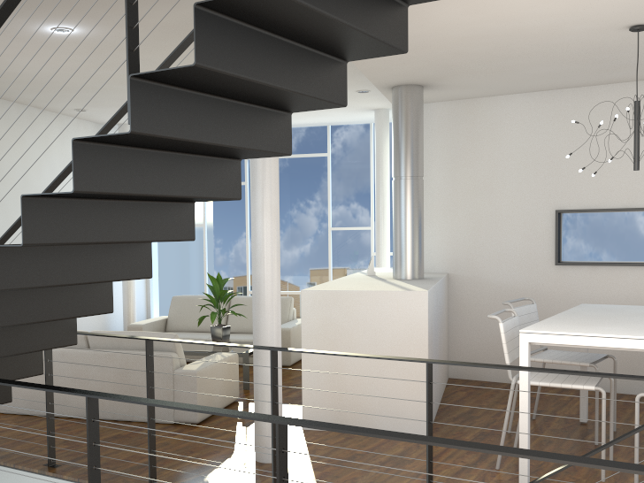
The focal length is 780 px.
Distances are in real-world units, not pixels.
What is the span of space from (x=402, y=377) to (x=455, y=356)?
6.09 feet

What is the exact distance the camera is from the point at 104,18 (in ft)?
14.4

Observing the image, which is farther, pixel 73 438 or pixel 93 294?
pixel 73 438

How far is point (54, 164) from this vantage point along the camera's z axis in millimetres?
7675

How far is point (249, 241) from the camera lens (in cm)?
940

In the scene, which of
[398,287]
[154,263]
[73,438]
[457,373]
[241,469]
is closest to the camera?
[241,469]

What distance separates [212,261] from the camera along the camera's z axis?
951 cm

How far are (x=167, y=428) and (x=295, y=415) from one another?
33.2 inches

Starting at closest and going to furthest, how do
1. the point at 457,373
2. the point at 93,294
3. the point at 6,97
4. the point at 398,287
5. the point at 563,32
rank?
the point at 93,294 < the point at 563,32 < the point at 398,287 < the point at 457,373 < the point at 6,97

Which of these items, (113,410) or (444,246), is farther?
(444,246)

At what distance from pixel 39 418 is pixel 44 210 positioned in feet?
9.17

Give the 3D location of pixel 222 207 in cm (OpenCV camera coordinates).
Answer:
(-121, -41, 947)

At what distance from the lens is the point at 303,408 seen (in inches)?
184

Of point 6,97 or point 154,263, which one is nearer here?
point 6,97

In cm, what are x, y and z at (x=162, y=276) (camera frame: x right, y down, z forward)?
(-199, 43, 965)

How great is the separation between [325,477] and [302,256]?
5575 mm

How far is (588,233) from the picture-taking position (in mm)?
5892

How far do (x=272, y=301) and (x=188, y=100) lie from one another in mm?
1649

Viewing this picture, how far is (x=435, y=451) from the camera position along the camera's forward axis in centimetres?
422

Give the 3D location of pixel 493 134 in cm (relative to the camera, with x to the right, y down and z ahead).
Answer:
(130, -81, 613)

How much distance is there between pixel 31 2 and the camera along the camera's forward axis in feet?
13.3

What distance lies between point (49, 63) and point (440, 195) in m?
3.12

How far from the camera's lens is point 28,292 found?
316 cm
